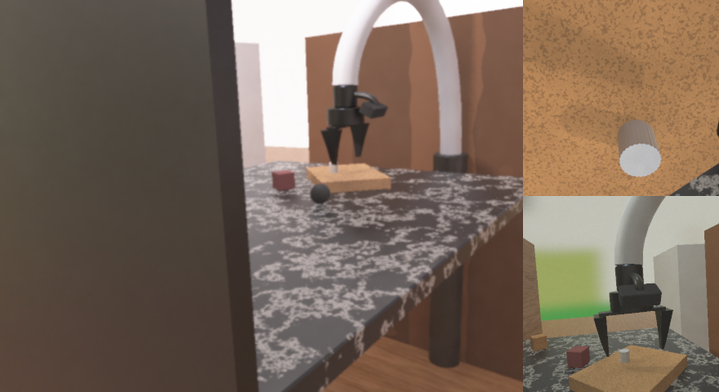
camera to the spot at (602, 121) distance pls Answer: 149 mm
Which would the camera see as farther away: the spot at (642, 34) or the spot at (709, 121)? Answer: the spot at (709, 121)
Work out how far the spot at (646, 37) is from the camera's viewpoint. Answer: 130 mm
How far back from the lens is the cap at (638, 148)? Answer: 131 mm
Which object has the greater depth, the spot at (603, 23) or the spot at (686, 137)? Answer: the spot at (686, 137)
